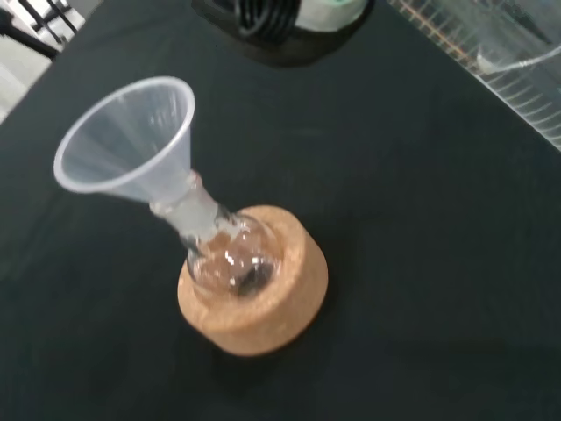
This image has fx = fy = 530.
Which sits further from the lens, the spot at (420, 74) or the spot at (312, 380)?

the spot at (420, 74)

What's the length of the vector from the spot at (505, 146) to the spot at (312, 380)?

16.3 cm

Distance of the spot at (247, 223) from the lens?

27.4 cm

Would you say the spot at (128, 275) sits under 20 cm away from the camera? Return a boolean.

false

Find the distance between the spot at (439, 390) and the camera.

23.1 cm

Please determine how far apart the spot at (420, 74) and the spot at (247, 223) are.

17.6 cm

